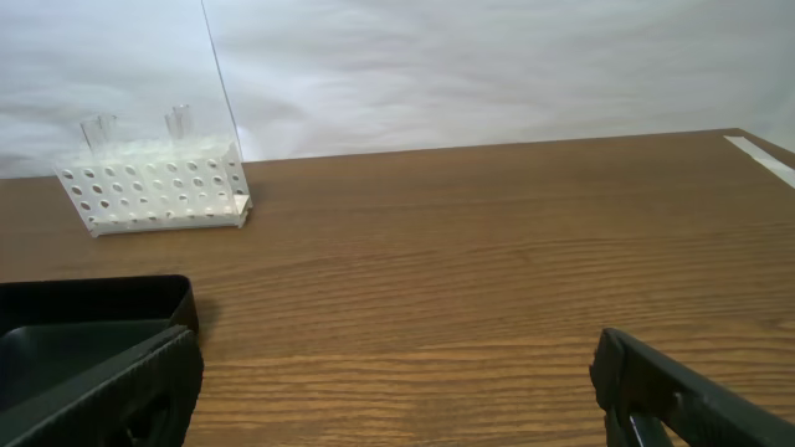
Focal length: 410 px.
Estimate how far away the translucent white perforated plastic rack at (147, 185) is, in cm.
43.0
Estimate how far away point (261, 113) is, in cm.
59.5
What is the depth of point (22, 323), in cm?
34.5
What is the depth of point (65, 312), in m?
0.34
